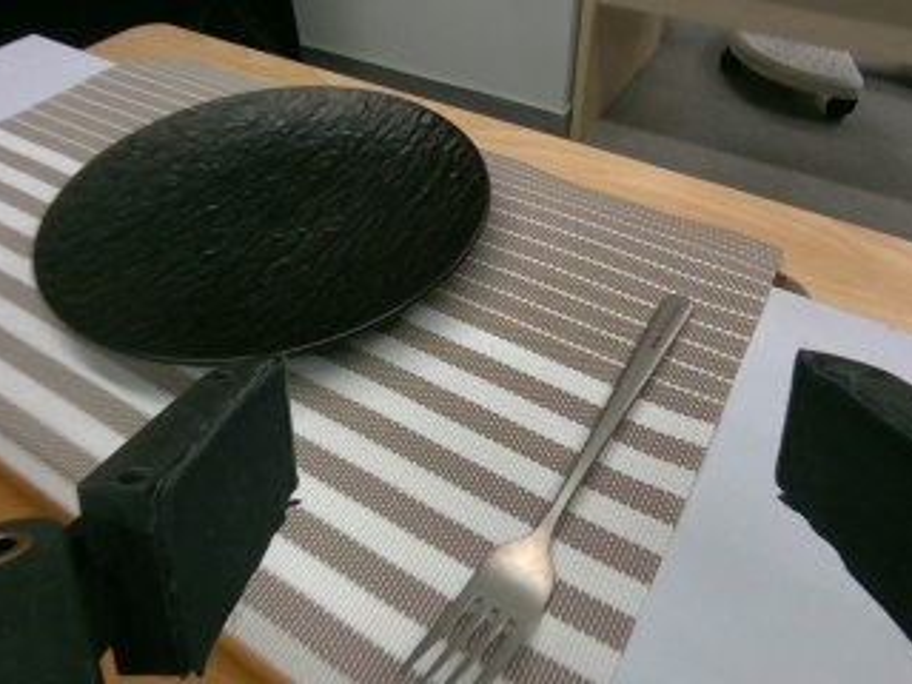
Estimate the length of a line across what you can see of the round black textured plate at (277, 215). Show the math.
Real size ≈ 20.3 cm
Edge pixels: (35, 255), (490, 190)
Size in pixels = √((490 − 35)² + (255 − 190)²) = 460 px
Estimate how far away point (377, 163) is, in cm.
32.5
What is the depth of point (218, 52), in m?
0.490
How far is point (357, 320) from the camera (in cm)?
24.0
